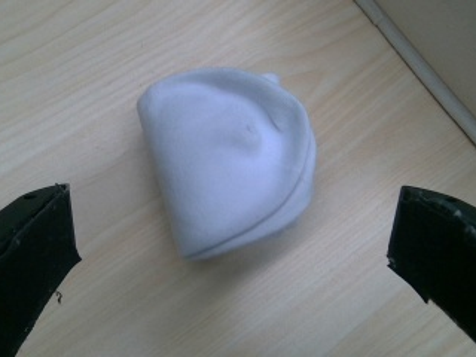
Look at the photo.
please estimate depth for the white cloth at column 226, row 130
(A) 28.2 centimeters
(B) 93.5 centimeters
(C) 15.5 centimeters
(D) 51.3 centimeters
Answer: C
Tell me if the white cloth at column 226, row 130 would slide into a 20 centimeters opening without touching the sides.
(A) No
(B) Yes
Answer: B
